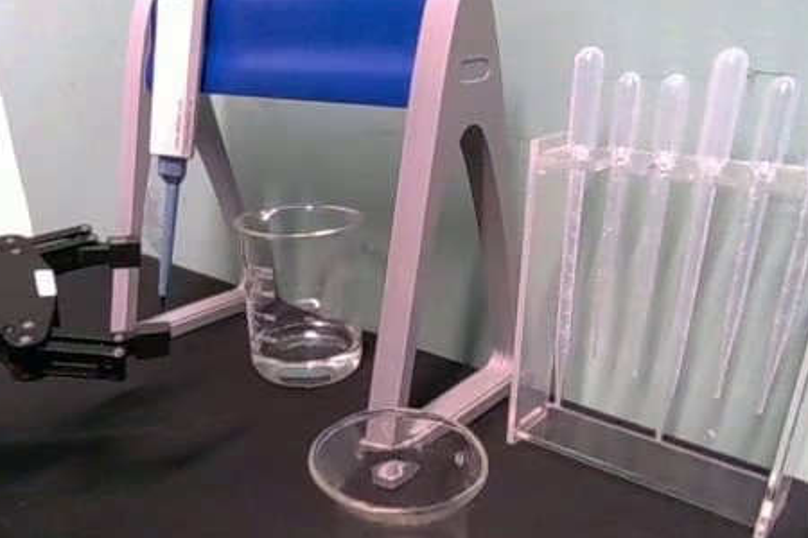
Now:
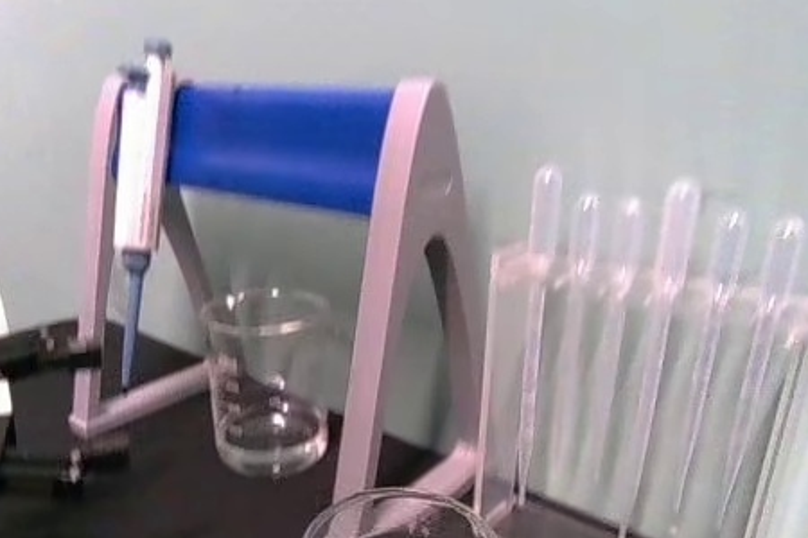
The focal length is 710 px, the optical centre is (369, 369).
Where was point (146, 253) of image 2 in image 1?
[182, 161]
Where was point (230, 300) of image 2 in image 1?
[264, 213]
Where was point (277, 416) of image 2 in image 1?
[311, 332]
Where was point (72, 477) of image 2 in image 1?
[116, 354]
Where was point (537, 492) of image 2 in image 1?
[572, 397]
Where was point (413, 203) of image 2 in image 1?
[451, 86]
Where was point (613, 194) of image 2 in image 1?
[655, 80]
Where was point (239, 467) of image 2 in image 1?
[275, 378]
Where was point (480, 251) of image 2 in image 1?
[516, 146]
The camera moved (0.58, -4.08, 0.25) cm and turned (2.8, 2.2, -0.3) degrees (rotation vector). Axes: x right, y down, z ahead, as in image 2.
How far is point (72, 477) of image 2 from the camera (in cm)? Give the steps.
Same point in image 1: (116, 354)
Lens distortion: small
Without the rotation = (116, 354) rotated by (-2.8, -2.2, 0.3) degrees = (85, 387)
Parallax in y = 387 - 477 = -90 px
Pixels from centre = 387 - 369 = 18 px
Depth = (focal length * move down - pixels from centre * move ahead) / parallax = (710 * (-4.08) - 18 * 0.25) / (-90) = (-2896.8 - 4.5) / (-90) = -2901.3 / (-90) = 32.2 cm
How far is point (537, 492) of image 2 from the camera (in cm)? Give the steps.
Same point in image 1: (572, 397)
Lens distortion: small
Without the rotation = (572, 397) rotated by (-2.8, -2.2, 0.3) degrees = (543, 432)
Parallax in y = 432 - 492 = -60 px
Pixels from centre = 432 - 369 = 63 px
Depth = (focal length * move down - pixels from centre * move ahead) / parallax = (710 * (-4.08) - 63 * 0.25) / (-60) = (-2896.8 - 15.75) / (-60) = -2912.55 / (-60) = 48.5 cm
